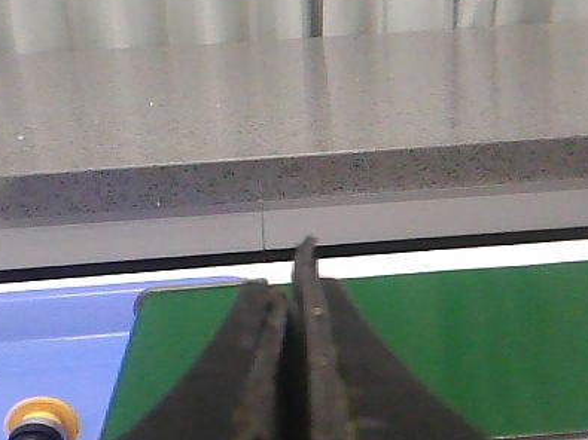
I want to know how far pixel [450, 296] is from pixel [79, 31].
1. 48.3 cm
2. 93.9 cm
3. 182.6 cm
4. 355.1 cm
2
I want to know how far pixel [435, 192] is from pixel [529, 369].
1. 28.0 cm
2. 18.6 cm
1
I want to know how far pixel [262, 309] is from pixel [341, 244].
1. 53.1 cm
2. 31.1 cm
1
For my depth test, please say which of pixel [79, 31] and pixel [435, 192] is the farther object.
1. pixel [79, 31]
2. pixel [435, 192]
1
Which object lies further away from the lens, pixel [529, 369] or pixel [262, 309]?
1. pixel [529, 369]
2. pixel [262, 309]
1
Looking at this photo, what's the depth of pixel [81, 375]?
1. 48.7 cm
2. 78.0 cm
1
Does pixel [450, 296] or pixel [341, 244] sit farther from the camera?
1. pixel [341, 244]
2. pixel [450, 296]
1
